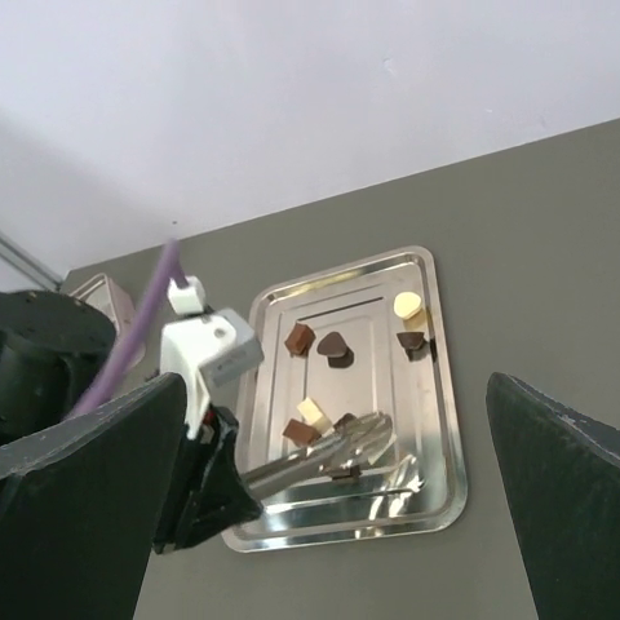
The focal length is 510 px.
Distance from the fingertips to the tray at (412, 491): 36 cm.
